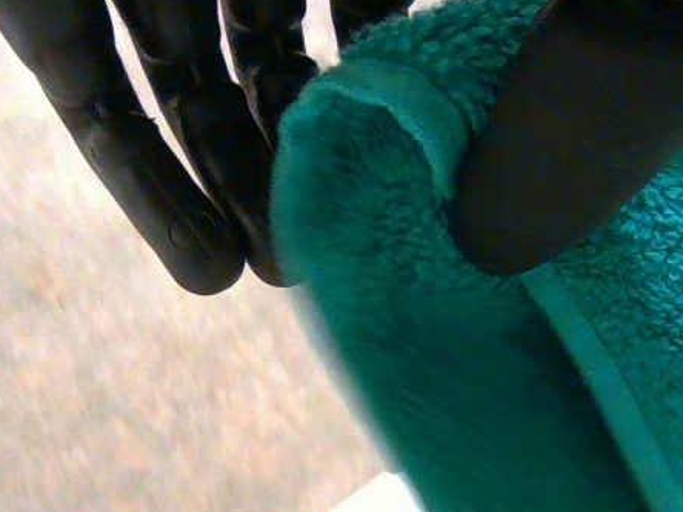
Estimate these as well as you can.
Question: Give me the depth of the point at (308, 405).
(A) 46 cm
(B) 71 cm
Answer: (B) 71 cm

Question: Depth to the point at (22, 292), please.
(A) 64 cm
(B) 34 cm
Answer: (A) 64 cm

Question: Estimate the distance from the camera to the point at (122, 438).
(A) 65 cm
(B) 30 cm
Answer: (A) 65 cm

Question: What's the z-distance of the point at (102, 197) from the camera?
(A) 106 cm
(B) 42 cm
(C) 169 cm
(D) 67 cm
Answer: (D) 67 cm

Question: What is the distance between the camera and the point at (279, 335)?
(A) 46 cm
(B) 71 cm
Answer: (B) 71 cm

Question: From the camera, how far is the point at (63, 409)?
(A) 121 cm
(B) 64 cm
Answer: (B) 64 cm

Question: How far off is the point at (79, 502) from whoever took this picture?
(A) 134 cm
(B) 63 cm
Answer: (B) 63 cm

